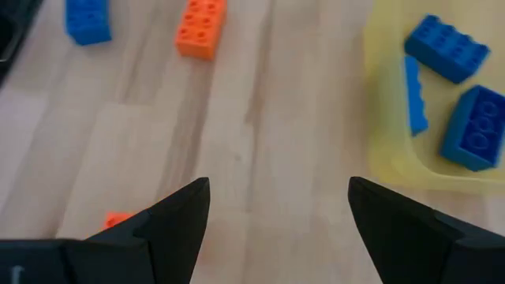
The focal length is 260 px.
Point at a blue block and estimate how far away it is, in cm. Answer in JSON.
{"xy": [443, 48], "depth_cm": 22.0}
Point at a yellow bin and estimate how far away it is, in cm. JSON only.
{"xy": [407, 164], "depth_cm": 15.1}
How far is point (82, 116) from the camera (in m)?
0.218
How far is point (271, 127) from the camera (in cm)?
21.8
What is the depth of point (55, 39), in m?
0.244
